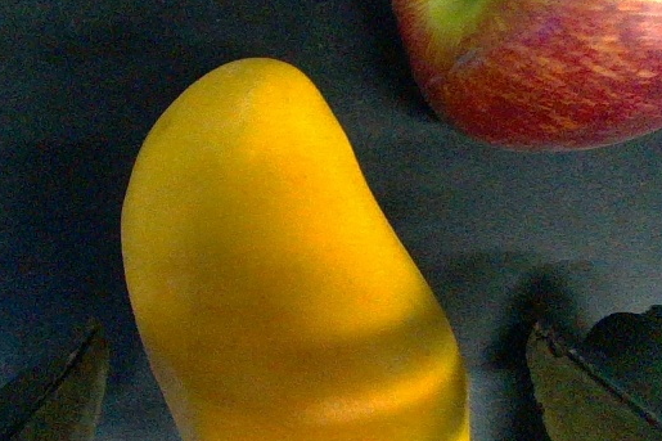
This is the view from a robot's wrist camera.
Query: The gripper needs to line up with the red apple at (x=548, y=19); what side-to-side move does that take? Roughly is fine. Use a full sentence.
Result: Taken left-right from the claw, the red apple at (x=548, y=19) is located 4 centimeters right.
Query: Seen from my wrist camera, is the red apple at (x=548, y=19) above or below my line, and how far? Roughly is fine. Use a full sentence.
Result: In tool coordinates, the vertical delta from the gripper's pointing axis to the red apple at (x=548, y=19) is 6 centimeters up.
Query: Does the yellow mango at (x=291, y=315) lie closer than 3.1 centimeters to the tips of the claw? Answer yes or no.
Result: yes
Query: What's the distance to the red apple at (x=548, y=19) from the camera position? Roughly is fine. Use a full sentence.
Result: The red apple at (x=548, y=19) is at a depth of 8 centimeters.
